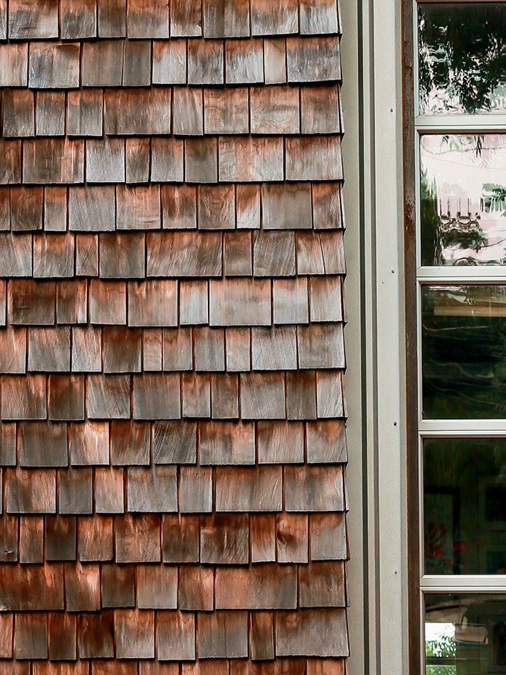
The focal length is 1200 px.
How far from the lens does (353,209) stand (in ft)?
14.8

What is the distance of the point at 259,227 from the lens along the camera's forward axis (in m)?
4.21

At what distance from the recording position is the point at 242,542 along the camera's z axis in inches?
157

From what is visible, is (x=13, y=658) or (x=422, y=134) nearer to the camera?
(x=13, y=658)

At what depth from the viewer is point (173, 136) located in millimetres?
4266

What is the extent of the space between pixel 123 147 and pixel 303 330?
0.89 metres

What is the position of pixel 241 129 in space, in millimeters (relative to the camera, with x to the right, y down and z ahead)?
(-44, -706, 4265)

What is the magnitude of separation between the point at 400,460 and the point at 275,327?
0.69 metres

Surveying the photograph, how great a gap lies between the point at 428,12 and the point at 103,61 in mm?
1297

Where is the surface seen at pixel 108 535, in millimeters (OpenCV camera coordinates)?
(-487, 667, 3994)

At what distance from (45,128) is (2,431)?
1.06 m

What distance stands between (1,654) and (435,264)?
7.00 ft

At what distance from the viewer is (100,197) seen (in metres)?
4.21

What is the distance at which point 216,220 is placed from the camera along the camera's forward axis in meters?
4.21

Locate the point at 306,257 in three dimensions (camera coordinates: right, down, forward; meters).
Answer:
(0.18, -0.27, 4.19)

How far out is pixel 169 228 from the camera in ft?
13.8

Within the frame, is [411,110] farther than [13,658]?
Yes

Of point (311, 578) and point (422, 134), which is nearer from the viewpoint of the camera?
point (311, 578)

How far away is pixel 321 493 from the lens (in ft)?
13.3

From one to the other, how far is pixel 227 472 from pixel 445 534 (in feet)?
2.97

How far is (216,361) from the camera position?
412 cm
